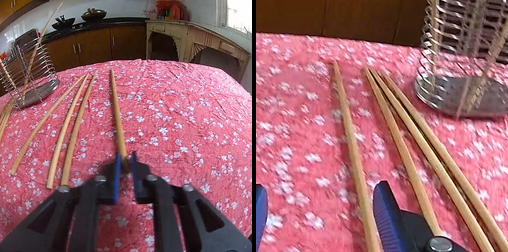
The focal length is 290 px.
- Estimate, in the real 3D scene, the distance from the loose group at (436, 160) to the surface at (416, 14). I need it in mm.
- 1347 mm
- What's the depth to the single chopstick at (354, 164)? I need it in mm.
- 221 mm
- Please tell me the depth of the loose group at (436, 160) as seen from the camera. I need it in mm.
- 242 mm
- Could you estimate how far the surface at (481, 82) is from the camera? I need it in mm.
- 305 mm
